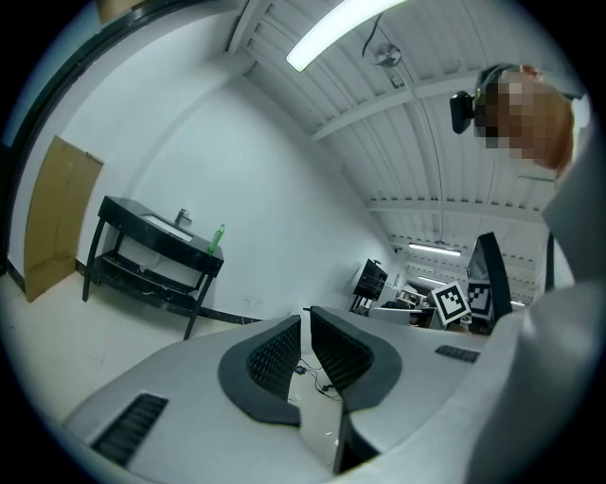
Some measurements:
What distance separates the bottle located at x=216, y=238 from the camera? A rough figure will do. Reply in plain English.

Along the camera's viewing axis, the bottle located at x=216, y=238 is 101 cm out.

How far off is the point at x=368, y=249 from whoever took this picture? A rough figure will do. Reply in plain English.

The image puts the point at x=368, y=249 at a depth of 303 cm.

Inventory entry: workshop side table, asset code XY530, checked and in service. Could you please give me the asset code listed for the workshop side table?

XY530

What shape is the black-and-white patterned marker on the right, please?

The marker is square.

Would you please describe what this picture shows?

A wide-angle view from a gripper shows its dark jaws in a white-walled room with a metal-ribbed ceiling, a black table by the wall, and a person with a blurred face at the right.

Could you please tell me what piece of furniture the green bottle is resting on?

A black table

